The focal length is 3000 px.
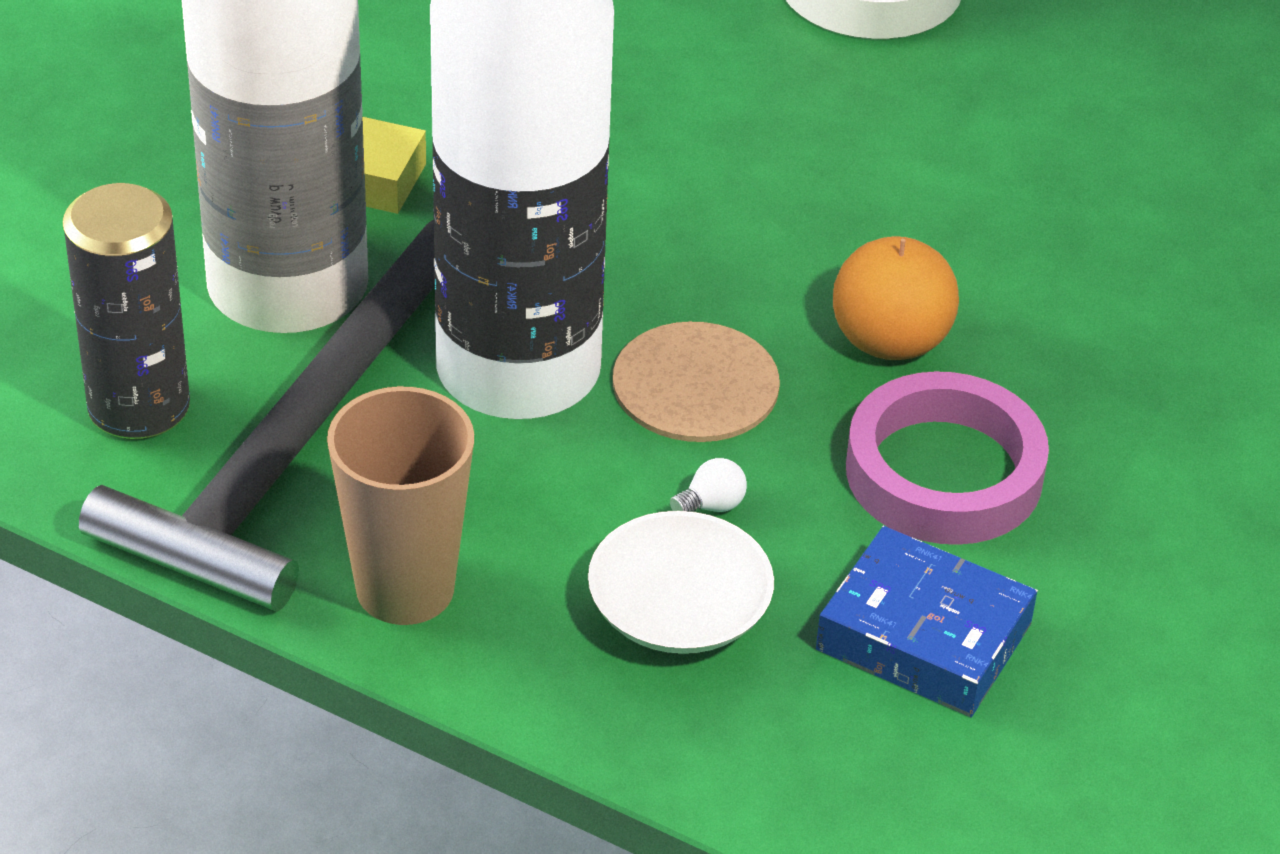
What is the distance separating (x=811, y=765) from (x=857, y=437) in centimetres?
20.0

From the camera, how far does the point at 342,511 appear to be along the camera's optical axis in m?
1.42

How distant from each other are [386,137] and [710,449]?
28.5 centimetres

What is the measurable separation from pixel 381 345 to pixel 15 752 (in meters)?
0.90

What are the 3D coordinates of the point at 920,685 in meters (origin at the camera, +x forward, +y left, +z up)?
(1.437, -0.135, -0.124)

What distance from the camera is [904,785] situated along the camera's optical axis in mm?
1403

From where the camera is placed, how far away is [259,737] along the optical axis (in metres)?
2.37

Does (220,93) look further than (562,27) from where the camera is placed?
Yes

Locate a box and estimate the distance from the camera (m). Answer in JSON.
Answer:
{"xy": [926, 620], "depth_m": 1.442}

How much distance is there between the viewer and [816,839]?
1.38 meters

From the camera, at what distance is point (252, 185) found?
5.050 feet

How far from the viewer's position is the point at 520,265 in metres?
1.49

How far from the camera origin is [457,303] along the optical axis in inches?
60.19

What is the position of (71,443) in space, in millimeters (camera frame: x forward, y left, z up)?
(1544, 293, -9)

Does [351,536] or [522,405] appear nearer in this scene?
[351,536]

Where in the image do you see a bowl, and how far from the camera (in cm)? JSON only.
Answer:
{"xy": [680, 581], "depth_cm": 148.5}

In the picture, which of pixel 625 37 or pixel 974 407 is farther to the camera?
pixel 625 37

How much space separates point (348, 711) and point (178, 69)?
0.49 metres

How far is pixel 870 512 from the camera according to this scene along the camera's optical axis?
1527mm
